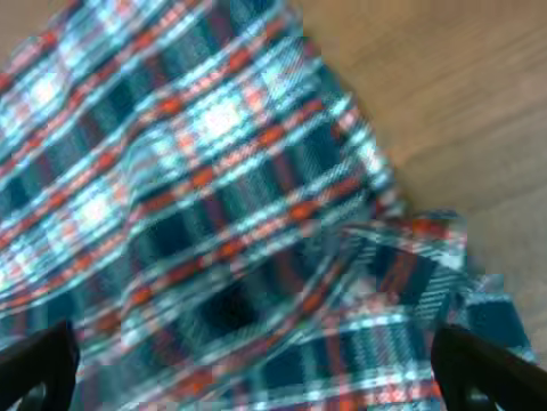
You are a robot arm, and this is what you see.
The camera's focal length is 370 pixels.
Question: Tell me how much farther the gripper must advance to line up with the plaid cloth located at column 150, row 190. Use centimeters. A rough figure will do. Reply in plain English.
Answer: To be level with the plaid cloth located at column 150, row 190, the gripper must still advance 10 cm.

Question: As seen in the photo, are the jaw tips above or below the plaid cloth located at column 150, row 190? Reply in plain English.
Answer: In the photo, the jaw tips are below the plaid cloth located at column 150, row 190.

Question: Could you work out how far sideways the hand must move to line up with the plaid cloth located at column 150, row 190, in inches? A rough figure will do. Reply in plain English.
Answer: The left-right offset of the plaid cloth located at column 150, row 190 with respect to the end effector is 2 in to the left.

